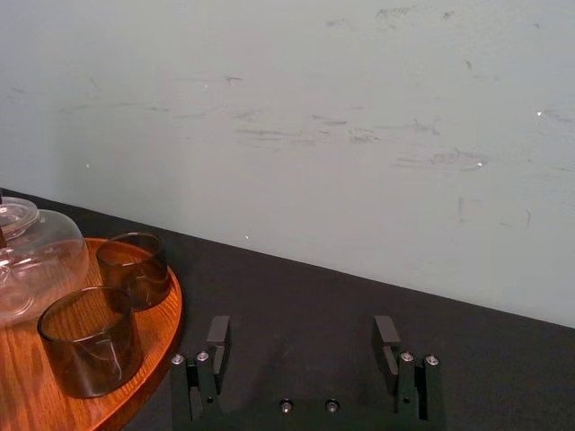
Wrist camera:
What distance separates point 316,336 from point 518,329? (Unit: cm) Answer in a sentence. I get 20.4 centimetres.
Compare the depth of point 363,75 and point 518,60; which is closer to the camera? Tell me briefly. Point 518,60, I think.
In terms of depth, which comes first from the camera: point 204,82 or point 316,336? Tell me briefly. Point 316,336, I think.
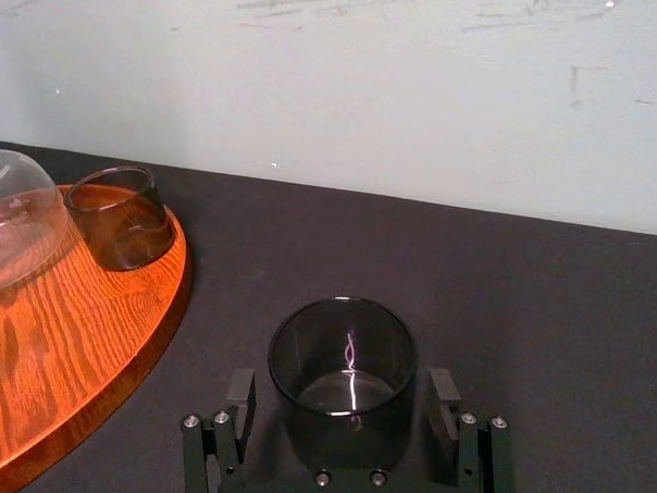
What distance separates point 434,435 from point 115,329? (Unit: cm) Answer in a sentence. I get 21.0 centimetres.
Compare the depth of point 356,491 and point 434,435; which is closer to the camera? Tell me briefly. Point 356,491, I think.
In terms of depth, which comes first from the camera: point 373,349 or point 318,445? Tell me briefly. Point 318,445, I think.
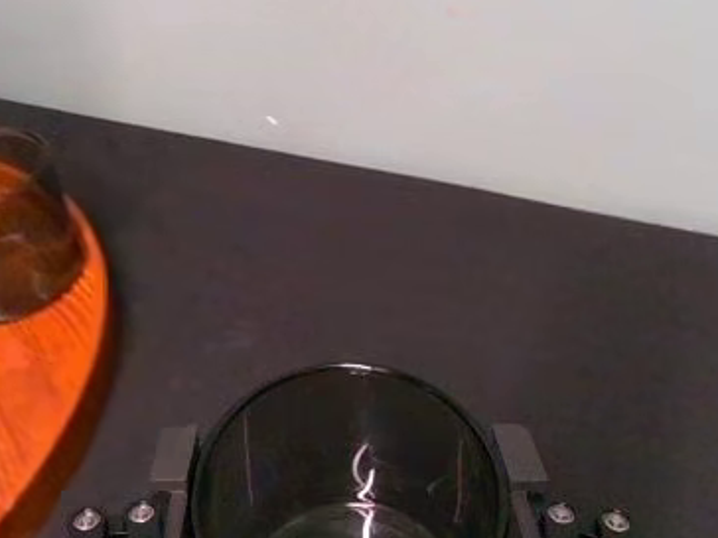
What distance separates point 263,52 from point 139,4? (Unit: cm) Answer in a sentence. I get 8.0 centimetres.
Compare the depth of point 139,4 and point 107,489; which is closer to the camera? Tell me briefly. Point 107,489, I think.
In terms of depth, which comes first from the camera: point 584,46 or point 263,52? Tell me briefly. Point 584,46, I think.
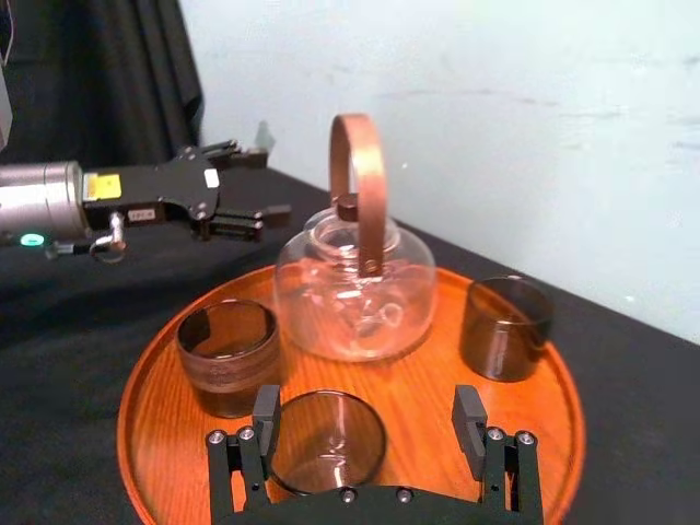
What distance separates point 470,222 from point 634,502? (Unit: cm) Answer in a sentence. I get 33.4 centimetres.
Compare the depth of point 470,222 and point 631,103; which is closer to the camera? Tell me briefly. Point 631,103, I think.
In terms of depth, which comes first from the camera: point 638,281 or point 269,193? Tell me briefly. Point 638,281, I think.
